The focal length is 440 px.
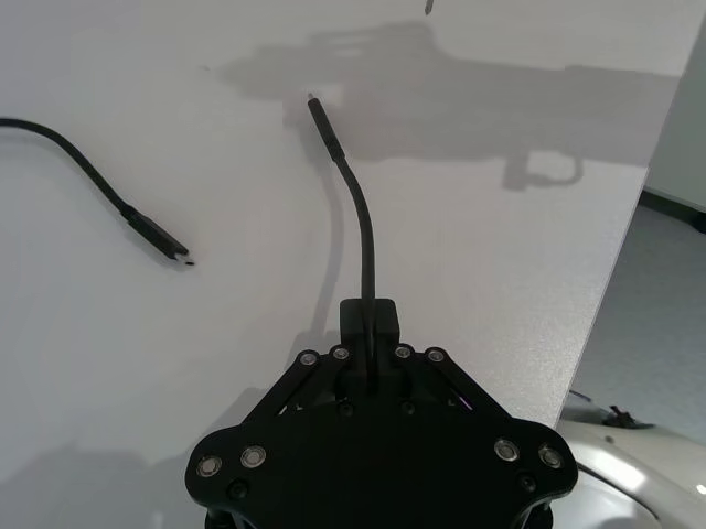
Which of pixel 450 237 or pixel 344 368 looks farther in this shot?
pixel 450 237

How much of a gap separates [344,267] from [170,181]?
0.313 feet

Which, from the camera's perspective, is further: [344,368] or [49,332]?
[49,332]

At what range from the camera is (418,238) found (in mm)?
218

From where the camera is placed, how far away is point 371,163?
23.5cm

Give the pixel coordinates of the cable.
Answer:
(364, 222)

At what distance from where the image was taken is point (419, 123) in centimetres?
25.3

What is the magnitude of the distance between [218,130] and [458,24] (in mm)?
188

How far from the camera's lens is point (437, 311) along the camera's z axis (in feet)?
0.660

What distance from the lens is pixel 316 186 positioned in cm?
22.3

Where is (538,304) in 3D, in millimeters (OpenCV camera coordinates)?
(89, 23, 211)

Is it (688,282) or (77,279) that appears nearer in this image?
(77,279)

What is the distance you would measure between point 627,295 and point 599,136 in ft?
3.212

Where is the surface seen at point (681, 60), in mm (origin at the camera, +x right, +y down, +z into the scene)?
(234, -142, 309)

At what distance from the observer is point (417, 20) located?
0.978ft

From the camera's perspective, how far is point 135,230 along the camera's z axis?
0.644 ft

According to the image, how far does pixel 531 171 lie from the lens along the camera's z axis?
0.817 feet

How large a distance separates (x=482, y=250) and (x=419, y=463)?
140 mm
